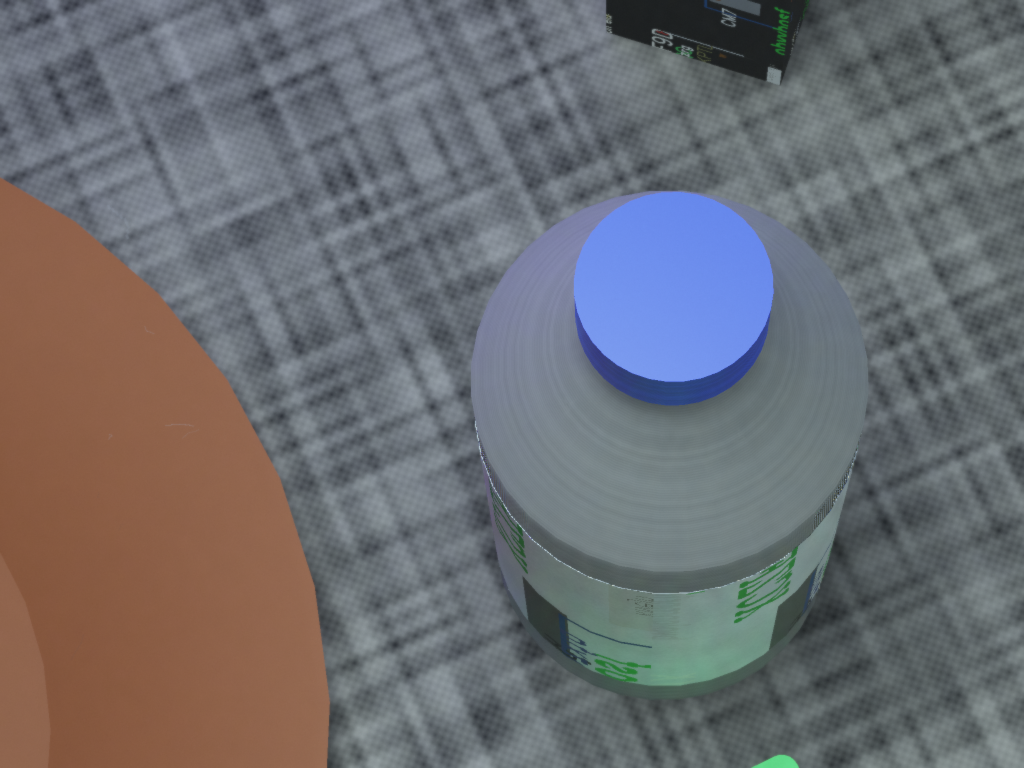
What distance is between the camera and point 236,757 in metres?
0.615

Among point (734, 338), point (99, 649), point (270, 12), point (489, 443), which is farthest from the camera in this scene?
point (270, 12)

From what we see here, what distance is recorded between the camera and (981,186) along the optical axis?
656 millimetres

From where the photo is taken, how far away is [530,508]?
0.524 m

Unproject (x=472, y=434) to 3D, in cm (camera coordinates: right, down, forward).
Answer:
(-0.8, 1.0, 64.5)

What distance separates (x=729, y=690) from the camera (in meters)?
0.629

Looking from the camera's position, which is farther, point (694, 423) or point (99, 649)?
point (99, 649)

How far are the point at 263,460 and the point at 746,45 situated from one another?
5.06 inches

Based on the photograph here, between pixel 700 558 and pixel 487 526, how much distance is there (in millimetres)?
125

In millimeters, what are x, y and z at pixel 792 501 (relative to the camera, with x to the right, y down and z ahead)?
(45, 19, 519)

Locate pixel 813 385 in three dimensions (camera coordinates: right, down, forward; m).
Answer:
(0.048, 0.000, 0.514)

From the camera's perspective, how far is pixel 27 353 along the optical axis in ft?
2.103

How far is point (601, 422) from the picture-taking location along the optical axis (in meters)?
0.504

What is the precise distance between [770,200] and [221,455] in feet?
0.407

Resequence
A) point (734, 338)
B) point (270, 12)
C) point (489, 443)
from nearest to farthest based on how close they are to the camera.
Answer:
point (734, 338) → point (489, 443) → point (270, 12)

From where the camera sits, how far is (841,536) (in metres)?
0.637

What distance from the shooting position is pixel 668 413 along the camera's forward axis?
1.634 feet

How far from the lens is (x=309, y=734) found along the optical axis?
614 millimetres

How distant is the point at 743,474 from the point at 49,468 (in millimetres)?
180

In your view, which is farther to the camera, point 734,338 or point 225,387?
point 225,387

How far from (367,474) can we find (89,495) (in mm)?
55

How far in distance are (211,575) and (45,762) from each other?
4.9 cm

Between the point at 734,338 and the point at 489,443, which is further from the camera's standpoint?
the point at 489,443
